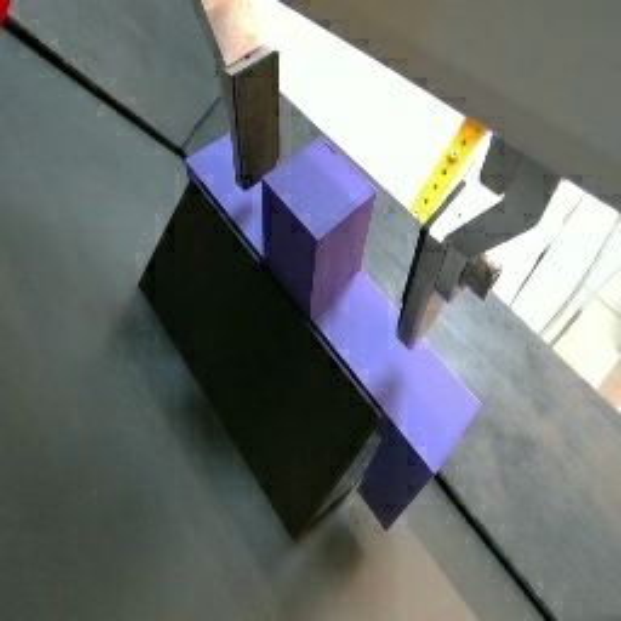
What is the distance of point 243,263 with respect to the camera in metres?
0.162

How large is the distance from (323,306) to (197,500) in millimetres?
71

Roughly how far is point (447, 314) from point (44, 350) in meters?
0.390

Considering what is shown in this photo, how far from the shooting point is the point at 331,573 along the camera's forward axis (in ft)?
0.472

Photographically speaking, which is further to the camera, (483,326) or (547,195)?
(483,326)

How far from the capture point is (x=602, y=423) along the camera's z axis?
378 mm

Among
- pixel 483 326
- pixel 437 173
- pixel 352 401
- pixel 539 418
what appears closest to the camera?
pixel 352 401

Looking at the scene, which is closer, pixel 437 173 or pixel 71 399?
pixel 71 399

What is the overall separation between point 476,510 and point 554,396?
5.57 inches

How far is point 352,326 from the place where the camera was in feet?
0.499

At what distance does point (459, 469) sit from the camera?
0.339 m

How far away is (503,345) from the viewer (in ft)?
1.349

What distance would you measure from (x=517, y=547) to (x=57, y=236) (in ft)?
1.196

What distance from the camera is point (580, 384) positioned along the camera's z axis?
39.8 cm

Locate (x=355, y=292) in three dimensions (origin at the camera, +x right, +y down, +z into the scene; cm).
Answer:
(2.2, -0.7, 15.9)

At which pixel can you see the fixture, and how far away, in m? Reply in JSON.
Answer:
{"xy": [243, 365], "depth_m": 0.158}

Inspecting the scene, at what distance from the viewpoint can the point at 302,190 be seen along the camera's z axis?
0.136 metres

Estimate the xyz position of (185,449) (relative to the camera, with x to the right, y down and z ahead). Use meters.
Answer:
(-0.041, 0.036, 0.133)
